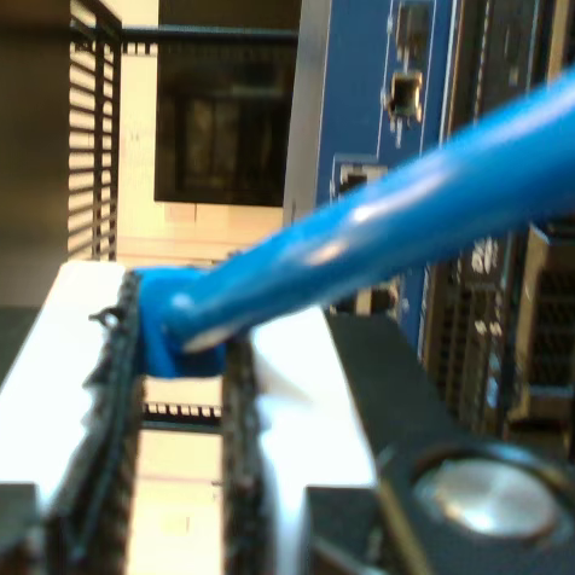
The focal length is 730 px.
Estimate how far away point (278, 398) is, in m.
0.078
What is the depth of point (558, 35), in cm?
25.3
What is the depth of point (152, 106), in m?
2.576
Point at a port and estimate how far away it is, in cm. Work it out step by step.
Location: (402, 104)
Opposite edges: (404, 71), (404, 118)
Span in pixels = 118 - 71 = 47 px
Actual span ≈ 1.7 cm
Distance = focal length * actual span / span in pixels = 730 * 1.7 / 47 = 26.4 cm
